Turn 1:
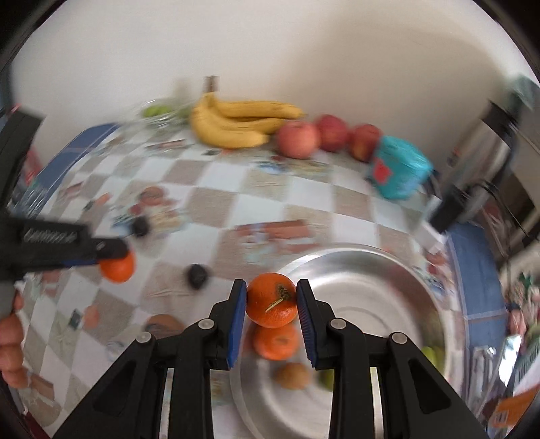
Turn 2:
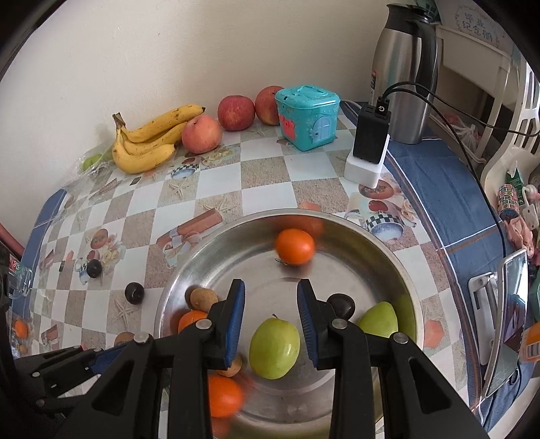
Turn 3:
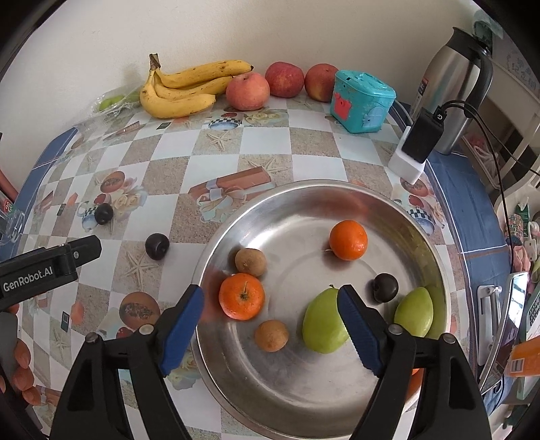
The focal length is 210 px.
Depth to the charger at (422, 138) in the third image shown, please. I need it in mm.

186 mm.

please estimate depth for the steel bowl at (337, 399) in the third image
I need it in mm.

128 mm.

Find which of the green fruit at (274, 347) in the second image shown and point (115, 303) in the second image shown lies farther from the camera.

Point (115, 303) in the second image shown.

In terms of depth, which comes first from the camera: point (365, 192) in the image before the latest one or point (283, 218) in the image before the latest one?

Point (283, 218) in the image before the latest one.

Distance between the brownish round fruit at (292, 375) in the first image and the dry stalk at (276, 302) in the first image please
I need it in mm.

81 mm.

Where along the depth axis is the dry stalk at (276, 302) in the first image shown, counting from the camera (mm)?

118 mm.

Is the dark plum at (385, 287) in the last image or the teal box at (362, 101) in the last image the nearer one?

The dark plum.

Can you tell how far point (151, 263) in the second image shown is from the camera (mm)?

227 mm.

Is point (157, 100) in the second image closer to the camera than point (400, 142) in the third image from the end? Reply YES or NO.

NO.

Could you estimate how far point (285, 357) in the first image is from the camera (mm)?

149 mm.

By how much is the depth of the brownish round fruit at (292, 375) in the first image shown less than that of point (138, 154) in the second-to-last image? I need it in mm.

195 mm.

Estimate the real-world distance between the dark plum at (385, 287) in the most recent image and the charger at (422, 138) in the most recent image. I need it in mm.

188 mm.

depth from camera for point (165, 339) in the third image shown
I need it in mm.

66 mm.

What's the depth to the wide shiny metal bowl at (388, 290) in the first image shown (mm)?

204 mm.

